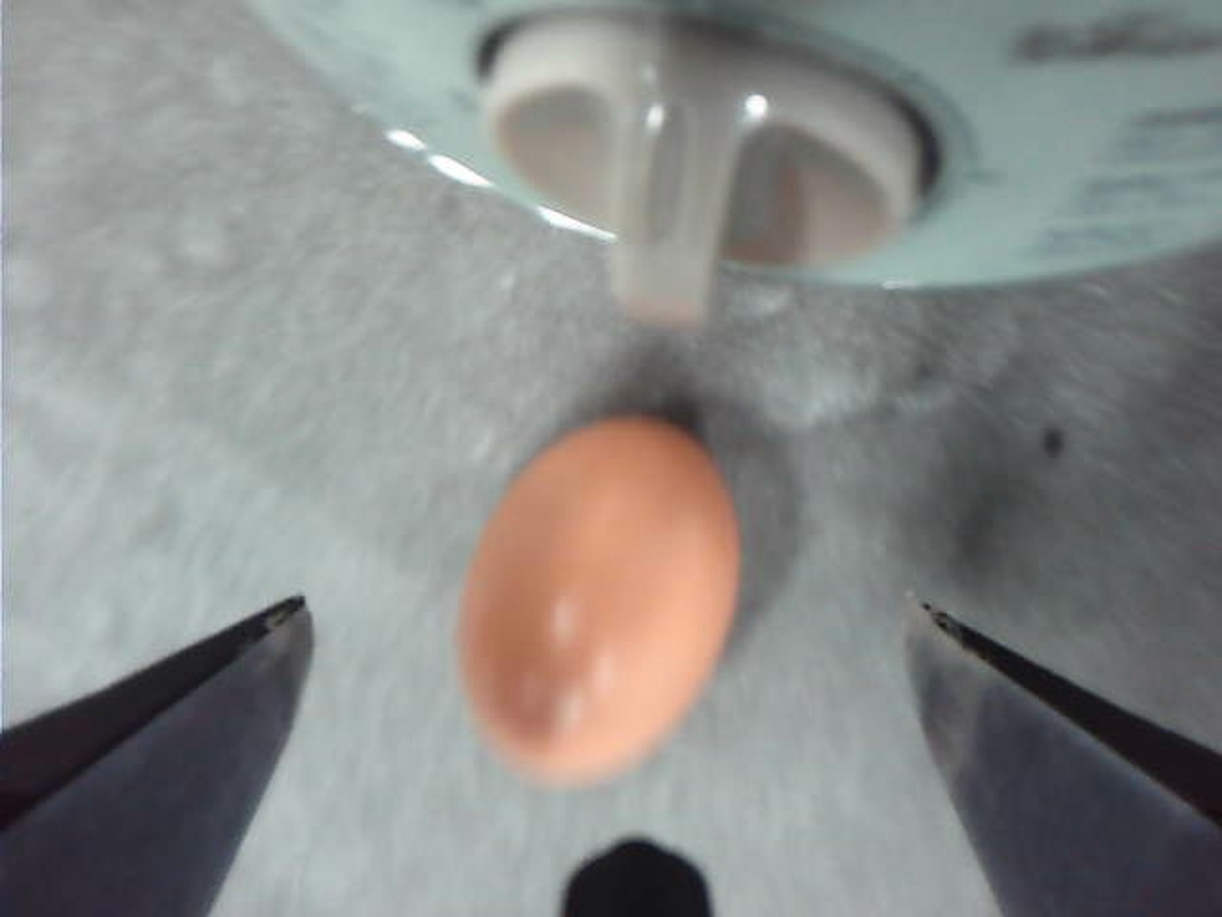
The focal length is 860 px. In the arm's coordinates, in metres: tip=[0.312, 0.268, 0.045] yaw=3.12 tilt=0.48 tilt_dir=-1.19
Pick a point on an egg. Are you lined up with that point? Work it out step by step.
Egg: at (602, 598)
Where the gripper would land: (625, 622)
Offset right in the picture: about -0.002 m
Offset up in the picture: about 0.005 m
Picture right, in the arm's axes = (cos(yaw), sin(yaw)) = (cos(3.12), sin(3.12)) = (-1.000, 0.022)
Picture up, in the arm's axes = (-sin(yaw), cos(yaw)) = (-0.022, -1.000)
Move = offset right * picture right + offset up * picture up = -0.002 * (-1.000, 0.022) + 0.005 * (-0.022, -1.000) = (0.002, -0.005) m
Goal = tip + move = (0.312, 0.268) + (0.002, -0.005) = (0.314, 0.263) m
Length of the move = sqrt(0.002^2 + (-0.005)^2) = 0.005 m
Lined up (within 0.02 m)? 0.005 < 0.02, so yes
